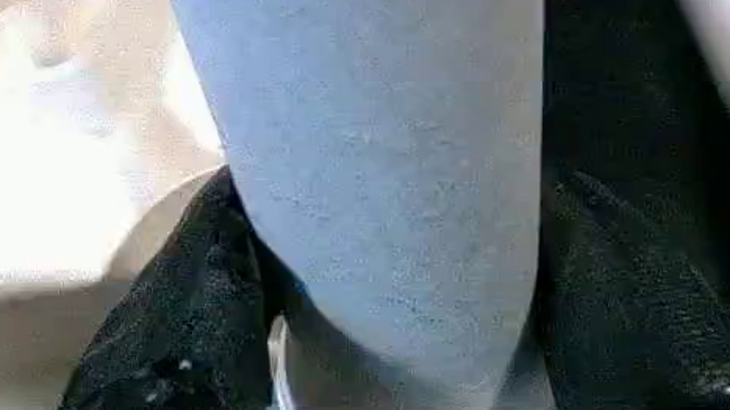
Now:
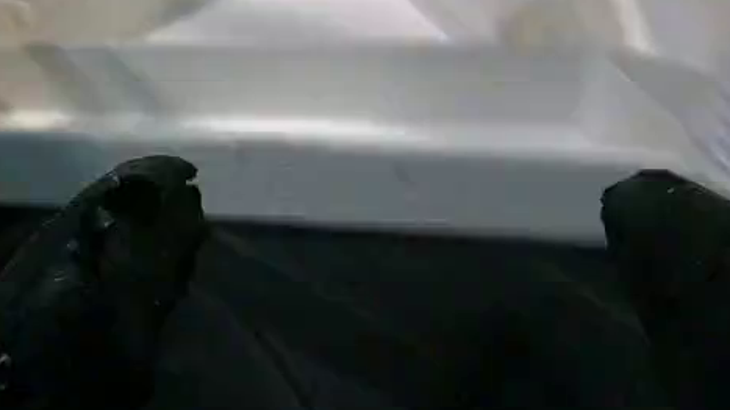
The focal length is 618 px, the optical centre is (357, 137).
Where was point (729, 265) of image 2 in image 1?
on the gripper
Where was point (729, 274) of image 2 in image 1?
on the gripper
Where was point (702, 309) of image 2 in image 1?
on the gripper
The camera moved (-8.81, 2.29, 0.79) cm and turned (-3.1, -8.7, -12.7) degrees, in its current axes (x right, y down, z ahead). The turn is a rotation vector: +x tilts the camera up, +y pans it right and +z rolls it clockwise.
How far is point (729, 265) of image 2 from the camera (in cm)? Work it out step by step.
Match in image 1: it moves with the camera, so can't triangulate
Estimated depth ≈ 7.1 cm
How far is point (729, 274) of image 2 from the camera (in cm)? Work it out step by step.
Match in image 1: it moves with the camera, so can't triangulate
Estimated depth ≈ 7.0 cm
